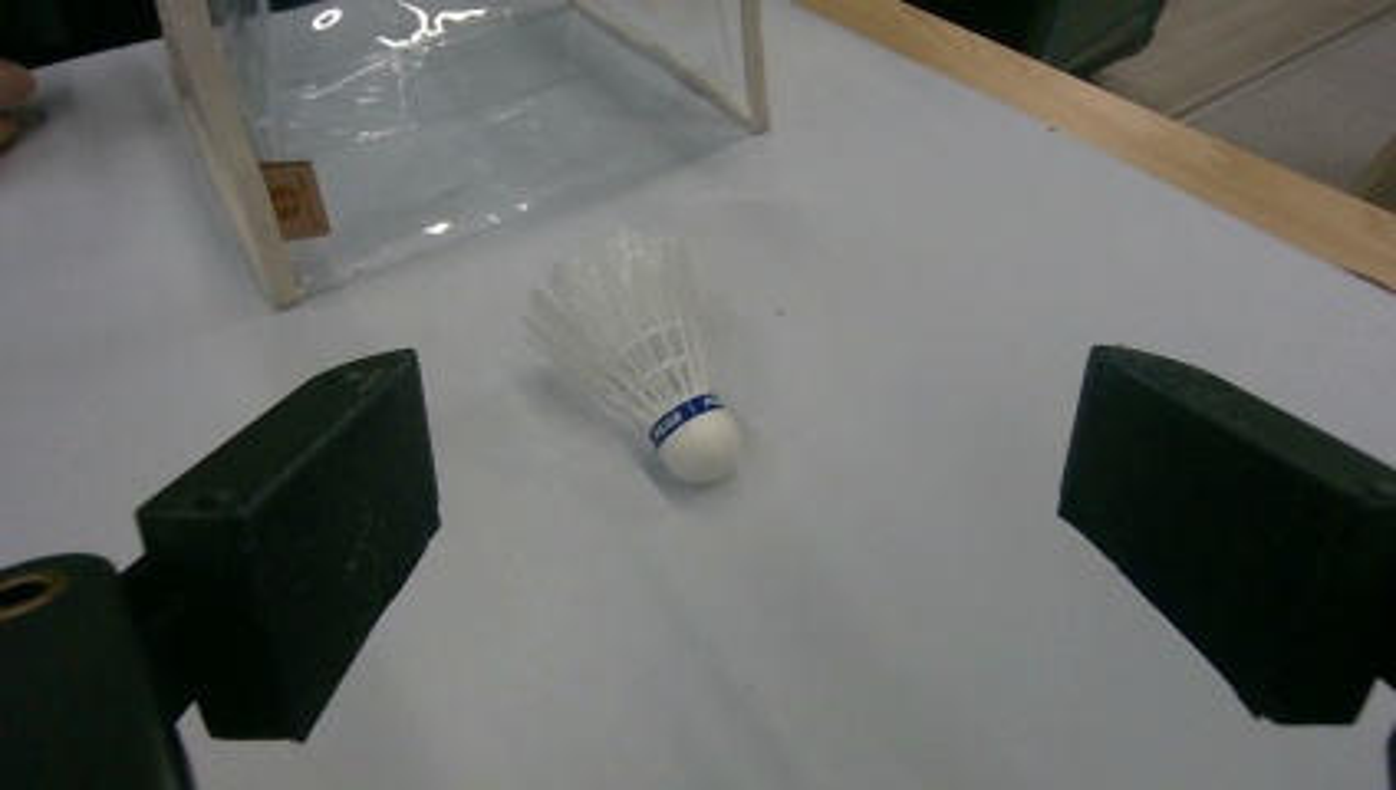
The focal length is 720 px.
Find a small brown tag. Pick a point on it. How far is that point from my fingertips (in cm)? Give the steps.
Where the fingertips would meet: pixel (753, 436), depth ≈ 11.2 cm
Small brown tag: pixel (294, 189), depth ≈ 26.8 cm
Ahead = object depth - fingertip depth = 26.8 - 11.2 = 15.6 cm
Right of the fingertips ≈ -16.0 cm
Down from the fingertips ≈ -8.4 cm
Total distance = sqrt(ahead^2 + right^2 + down^2) = sqrt(15.6^2 + (-16.0)^2 + (-8.4)^2) = 23.9 cm
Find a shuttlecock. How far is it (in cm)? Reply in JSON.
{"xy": [607, 320], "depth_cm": 22.8}
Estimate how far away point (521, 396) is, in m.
0.261
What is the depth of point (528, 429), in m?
0.251
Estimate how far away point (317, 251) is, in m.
0.315
